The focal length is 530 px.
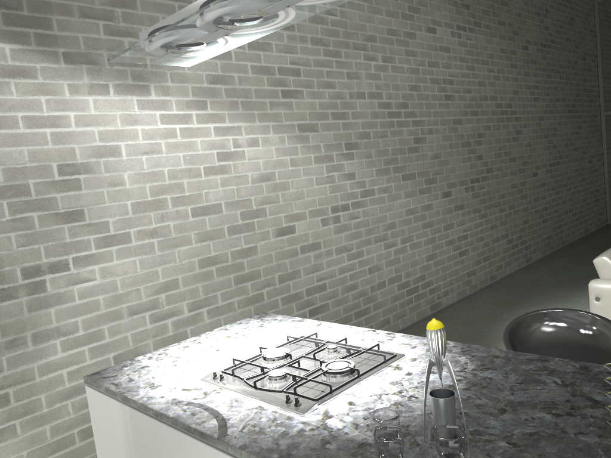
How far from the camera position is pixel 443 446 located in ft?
3.66

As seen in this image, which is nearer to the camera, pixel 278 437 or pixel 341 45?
pixel 278 437

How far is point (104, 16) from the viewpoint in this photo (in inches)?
122

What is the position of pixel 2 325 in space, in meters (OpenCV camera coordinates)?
(-1.55, 0.50, 2.70)

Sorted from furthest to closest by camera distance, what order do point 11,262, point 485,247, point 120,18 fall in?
point 485,247 → point 120,18 → point 11,262

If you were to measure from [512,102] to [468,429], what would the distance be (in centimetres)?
655

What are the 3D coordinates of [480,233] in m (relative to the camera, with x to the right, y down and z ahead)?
(2.08, 0.05, 6.32)

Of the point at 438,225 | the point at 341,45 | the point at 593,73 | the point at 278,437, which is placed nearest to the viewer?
the point at 278,437

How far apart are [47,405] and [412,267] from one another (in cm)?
352

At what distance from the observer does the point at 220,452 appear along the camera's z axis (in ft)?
4.54

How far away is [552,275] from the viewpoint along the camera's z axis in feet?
21.5

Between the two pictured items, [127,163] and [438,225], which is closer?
[127,163]

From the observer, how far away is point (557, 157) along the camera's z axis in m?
8.08

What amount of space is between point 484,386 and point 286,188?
280 cm

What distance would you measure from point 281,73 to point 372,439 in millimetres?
3304

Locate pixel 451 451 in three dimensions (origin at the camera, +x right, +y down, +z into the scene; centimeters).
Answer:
(31, 47, 111)

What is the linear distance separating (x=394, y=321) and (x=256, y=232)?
6.29 ft

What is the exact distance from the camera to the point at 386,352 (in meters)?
1.81

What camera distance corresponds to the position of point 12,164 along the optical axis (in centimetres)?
274

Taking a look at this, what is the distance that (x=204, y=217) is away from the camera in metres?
3.57

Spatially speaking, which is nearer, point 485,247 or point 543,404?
point 543,404

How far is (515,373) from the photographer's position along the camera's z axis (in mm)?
1553

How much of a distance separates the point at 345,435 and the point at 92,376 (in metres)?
1.12
